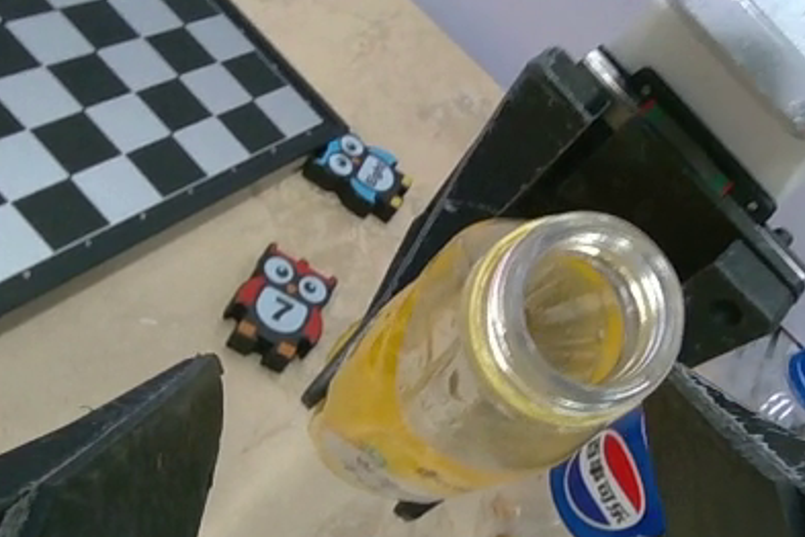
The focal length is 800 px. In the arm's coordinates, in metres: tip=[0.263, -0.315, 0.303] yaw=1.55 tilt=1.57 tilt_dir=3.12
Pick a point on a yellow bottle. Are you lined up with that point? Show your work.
Yellow bottle: at (539, 306)
Where the gripper would land, going straight down: (429, 378)
Offset right in the picture: about 0.002 m
Offset up in the picture: about -0.005 m (measured in the arm's xy plane; from this camera angle, the point appears above the landing spot)
Picture right, in the arm's axes = (cos(yaw), sin(yaw)) = (cos(1.55), sin(1.55)) = (0.021, 1.000)
Picture up, in the arm's axes = (-sin(yaw), cos(yaw)) = (-1.000, 0.021)
Move = offset right * picture right + offset up * picture up = 0.002 * (0.021, 1.000) + (-0.005) * (-1.000, 0.021) = (0.005, 0.002) m
Target = tip + move = (0.263, -0.315) + (0.005, 0.002) = (0.268, -0.313) m
Length of the move = sqrt(0.005^2 + 0.002^2) = 0.005 m
Lined up (within 0.02 m)? 0.005 < 0.02, so yes
